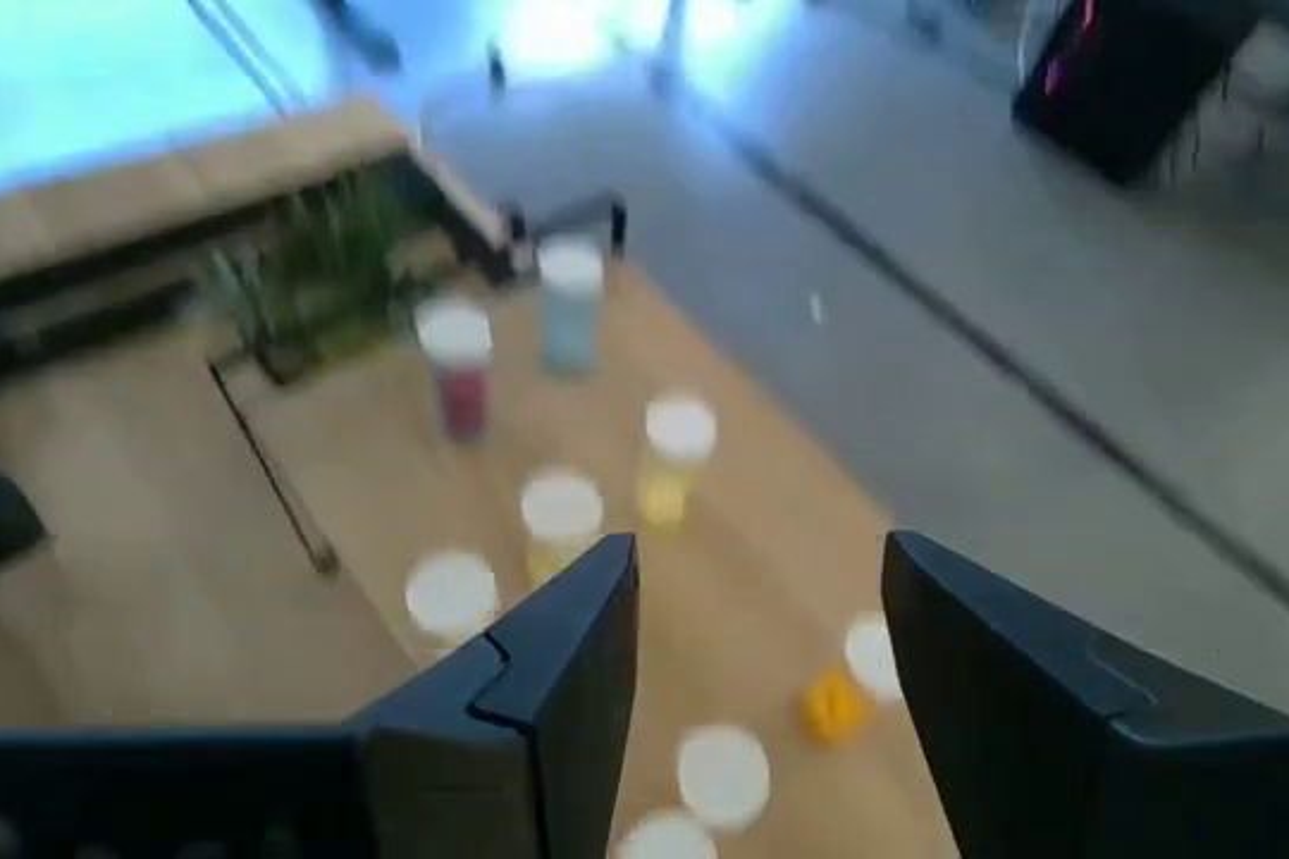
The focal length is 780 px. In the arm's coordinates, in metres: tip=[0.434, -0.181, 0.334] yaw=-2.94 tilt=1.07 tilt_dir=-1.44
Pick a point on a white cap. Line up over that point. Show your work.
White cap: pixel (681, 421)
Where the gripper would land: (670, 808)
Offset right in the image ≈ -0.001 m
Offset up in the image ≈ 0.130 m
Image right, in the arm's axes = (cos(yaw), sin(yaw)) = (cos(-2.94), sin(-2.94)) = (-0.980, -0.200)
Image up, in the arm's axes = (-sin(yaw), cos(yaw)) = (0.200, -0.980)
Move = offset right × image right + offset up × image up = -0.001 × (-0.980, -0.200) + 0.130 × (0.200, -0.980) = (0.027, -0.127) m
New position = tip + move = (0.434, -0.181) + (0.027, -0.127) = (0.461, -0.308) m
Distance to move = √(0.027² + (-0.127)²) = 0.130 m
Already lined up (within 0.02 m)? 0.130 ≥ 0.02, so no
